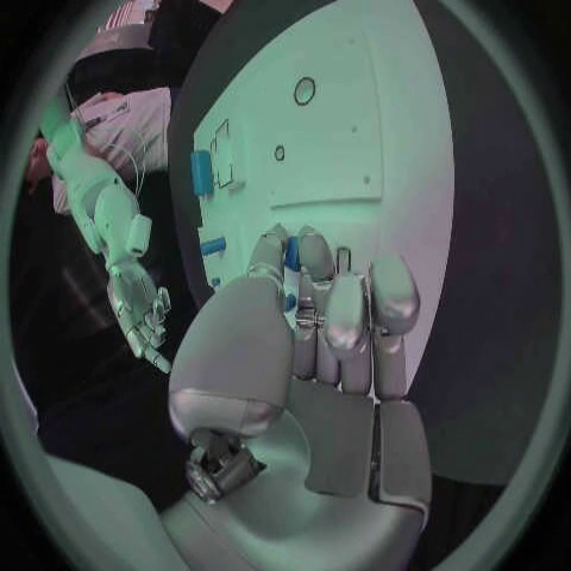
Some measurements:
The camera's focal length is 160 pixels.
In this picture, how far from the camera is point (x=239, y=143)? 6.3in.
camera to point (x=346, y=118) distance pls 3.6in.
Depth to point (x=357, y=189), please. 4.1in.
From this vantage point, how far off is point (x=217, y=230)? 10.0in.
